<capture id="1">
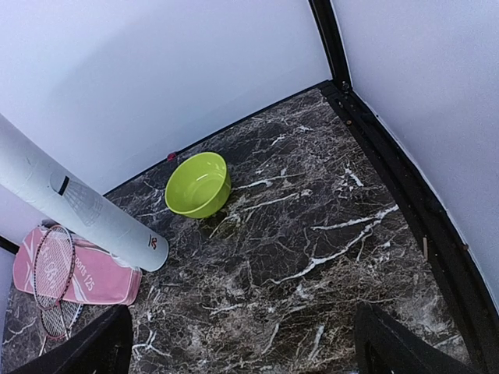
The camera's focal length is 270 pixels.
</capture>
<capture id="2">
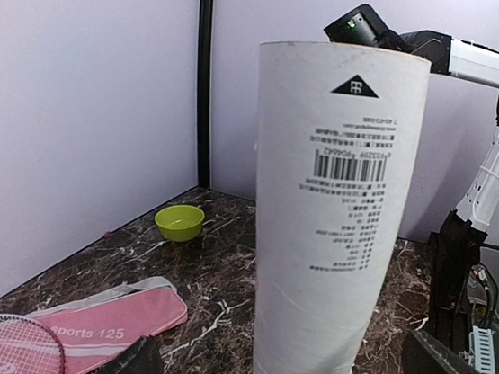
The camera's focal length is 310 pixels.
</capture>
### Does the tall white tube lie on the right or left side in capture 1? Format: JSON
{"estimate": "left"}

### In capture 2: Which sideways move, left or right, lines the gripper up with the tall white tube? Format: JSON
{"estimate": "right"}

